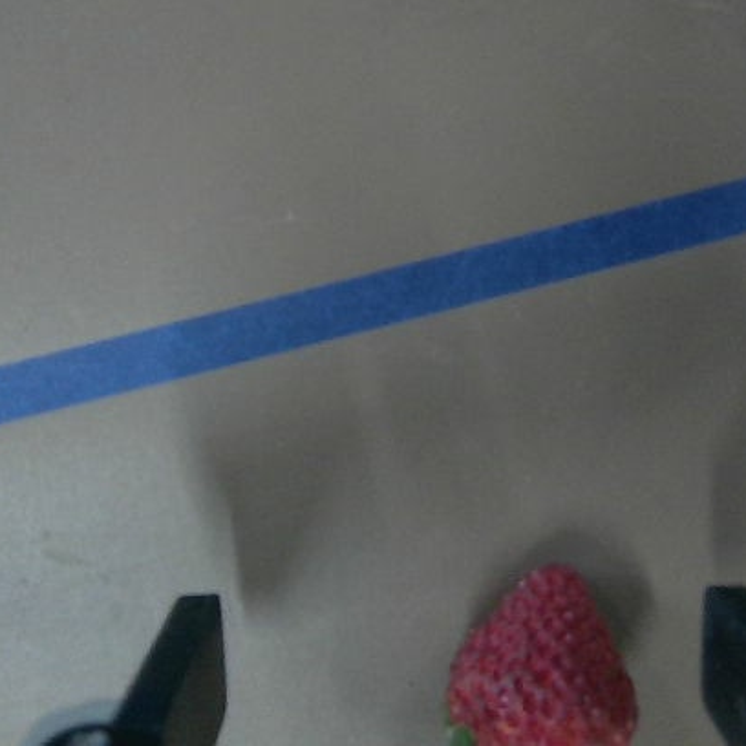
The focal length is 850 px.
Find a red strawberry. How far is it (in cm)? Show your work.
Pixel: (540, 677)
Edge pixels: (458, 655), (618, 655)
Size in the image = 618 - 458 = 160 px
Real size ≈ 2.7 cm
Depth = focal length · real size / size in the image = 850 · 2.7 / 160 = 14.3 cm
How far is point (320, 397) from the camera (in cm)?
15.3
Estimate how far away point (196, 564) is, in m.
0.155
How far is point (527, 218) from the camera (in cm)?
15.2
